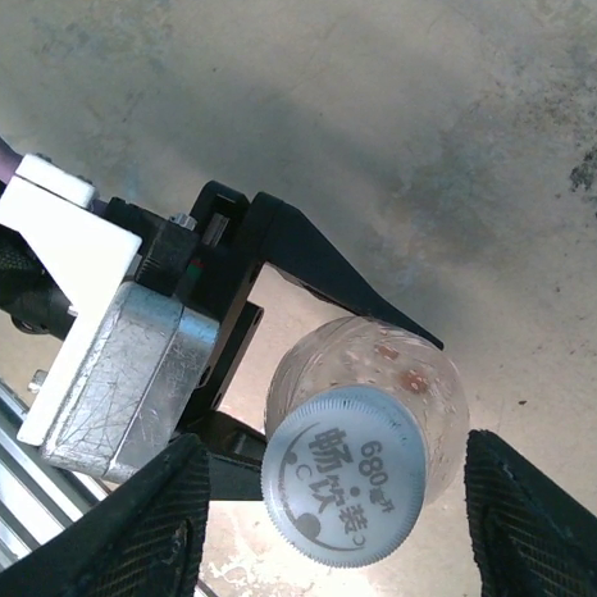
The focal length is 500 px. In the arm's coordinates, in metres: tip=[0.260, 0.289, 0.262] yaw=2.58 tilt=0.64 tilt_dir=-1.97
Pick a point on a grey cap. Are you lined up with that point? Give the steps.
Grey cap: pixel (342, 475)
Going straight down, the gripper lands at: (337, 458)
Error right in the picture ≈ 0.002 m
Error up in the picture ≈ -0.001 m
Picture right, in the arm's axes = (cos(yaw), sin(yaw)) = (cos(2.58), sin(2.58)) = (-0.846, 0.533)
Picture up, in the arm's axes = (-sin(yaw), cos(yaw)) = (-0.533, -0.846)
Move = error right × picture right + error up × picture up = 0.002 × (-0.846, 0.533) + (-0.001) × (-0.533, -0.846) = (-0.001, 0.002) m
Goal = tip + move = (0.260, 0.289) + (-0.001, 0.002) = (0.259, 0.291) m
Length of the move = √((-0.001)² + 0.002²) = 0.002 m
Lined up (within 0.02 m)? 0.002 < 0.02, so yes
